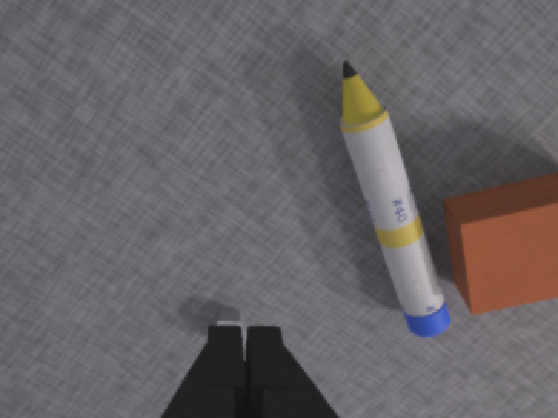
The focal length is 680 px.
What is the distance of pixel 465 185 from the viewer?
27.8 centimetres

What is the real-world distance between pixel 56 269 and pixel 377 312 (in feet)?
0.459

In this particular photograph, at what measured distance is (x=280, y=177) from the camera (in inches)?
10.63

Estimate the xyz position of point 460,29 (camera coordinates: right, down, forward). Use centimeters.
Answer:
(6.5, -6.4, 25.0)

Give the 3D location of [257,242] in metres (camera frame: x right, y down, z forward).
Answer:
(-0.009, 0.014, 0.282)

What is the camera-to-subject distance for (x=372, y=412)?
1.073 feet

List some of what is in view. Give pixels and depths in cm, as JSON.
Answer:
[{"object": "marker", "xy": [392, 206], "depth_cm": 26.0}, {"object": "block", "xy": [524, 242], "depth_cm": 26.5}]

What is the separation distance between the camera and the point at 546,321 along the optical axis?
311 mm

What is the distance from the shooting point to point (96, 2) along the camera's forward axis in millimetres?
234

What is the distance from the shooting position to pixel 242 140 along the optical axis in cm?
26.2

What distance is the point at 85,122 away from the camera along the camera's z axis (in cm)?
25.3

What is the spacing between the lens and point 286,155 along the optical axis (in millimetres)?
266
